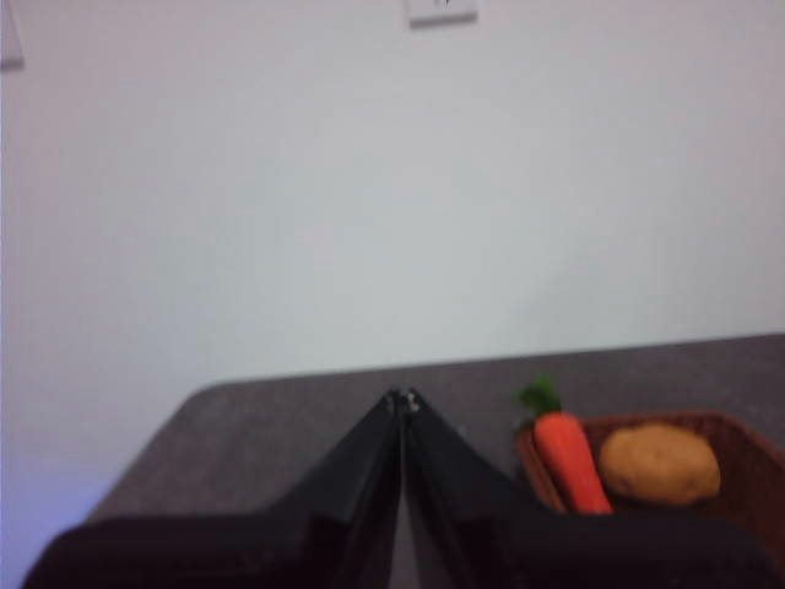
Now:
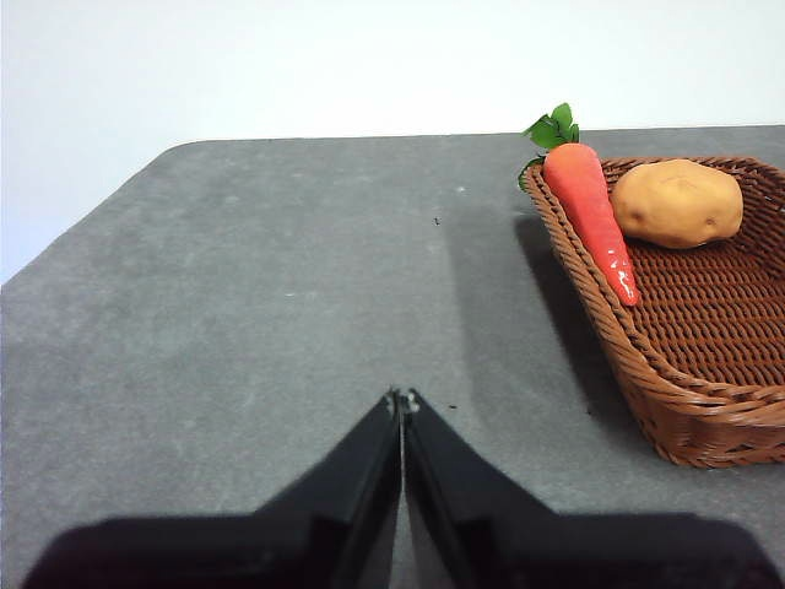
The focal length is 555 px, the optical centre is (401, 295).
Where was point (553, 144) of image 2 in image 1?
[541, 409]
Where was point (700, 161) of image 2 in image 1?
[675, 418]
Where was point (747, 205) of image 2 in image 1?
[723, 462]
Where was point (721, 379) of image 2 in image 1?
out of view
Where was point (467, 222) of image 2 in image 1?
hidden
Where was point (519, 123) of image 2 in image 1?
[510, 349]
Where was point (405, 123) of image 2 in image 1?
[406, 355]
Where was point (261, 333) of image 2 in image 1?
out of view
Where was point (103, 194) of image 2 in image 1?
[126, 436]
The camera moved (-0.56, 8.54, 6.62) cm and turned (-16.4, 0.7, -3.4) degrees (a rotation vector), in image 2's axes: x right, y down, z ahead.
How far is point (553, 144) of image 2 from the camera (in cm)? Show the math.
Match in image 1: (541, 409)
Lens distortion: small
Without the rotation = (541, 409) rotated by (16.4, -0.7, 3.4) degrees = (529, 256)
Disparity in y = 256 - 144 = 112 px
Pixels from centre = 256 - 295 = -39 px
Depth = (focal length * move down - pixels from centre * move ahead) / disparity = (555 * 8.54 - (-39) * 6.62) / 112 = (4739.7 - (-258.18)) / 112 = 4997.88 / 112 = 44.6 cm
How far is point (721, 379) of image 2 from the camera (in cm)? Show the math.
Match in image 1: out of view, so can't triangulate
Depth by eye ≈ 30.2 cm
